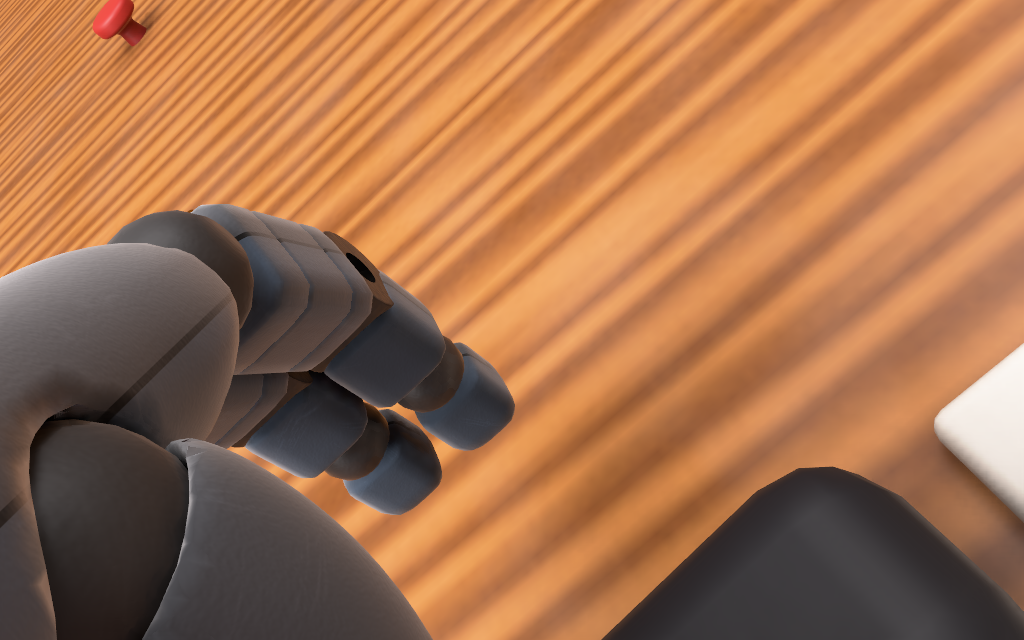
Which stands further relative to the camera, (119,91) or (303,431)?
(119,91)

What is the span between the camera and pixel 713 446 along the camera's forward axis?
0.21 m

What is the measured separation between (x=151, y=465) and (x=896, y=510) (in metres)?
0.10

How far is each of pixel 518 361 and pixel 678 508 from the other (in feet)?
0.23

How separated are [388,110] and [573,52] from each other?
0.09 metres

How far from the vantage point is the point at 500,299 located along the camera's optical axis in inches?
11.09

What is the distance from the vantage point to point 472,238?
0.30m

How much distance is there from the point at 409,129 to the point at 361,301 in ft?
0.76

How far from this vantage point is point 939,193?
0.21m

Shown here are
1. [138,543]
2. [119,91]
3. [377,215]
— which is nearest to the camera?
[138,543]

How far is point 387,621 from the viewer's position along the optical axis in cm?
7.8

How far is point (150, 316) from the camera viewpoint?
89 millimetres

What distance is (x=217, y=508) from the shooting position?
7.1cm

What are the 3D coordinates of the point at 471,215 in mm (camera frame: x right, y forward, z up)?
(-13, 312, 34)

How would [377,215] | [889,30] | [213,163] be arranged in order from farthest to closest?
1. [213,163]
2. [377,215]
3. [889,30]

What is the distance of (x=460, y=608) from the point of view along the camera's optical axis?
0.23 metres

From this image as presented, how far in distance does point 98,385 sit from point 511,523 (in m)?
0.17

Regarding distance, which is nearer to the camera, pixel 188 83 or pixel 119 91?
pixel 188 83

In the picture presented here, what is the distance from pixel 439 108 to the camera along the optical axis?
1.177 feet

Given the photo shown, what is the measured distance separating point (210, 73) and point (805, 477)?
46.9 centimetres

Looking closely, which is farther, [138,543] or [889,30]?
[889,30]

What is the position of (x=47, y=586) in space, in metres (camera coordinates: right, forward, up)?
(-0.030, 0.062, -0.017)

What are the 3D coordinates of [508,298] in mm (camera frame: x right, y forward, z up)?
(-1, 280, 6)
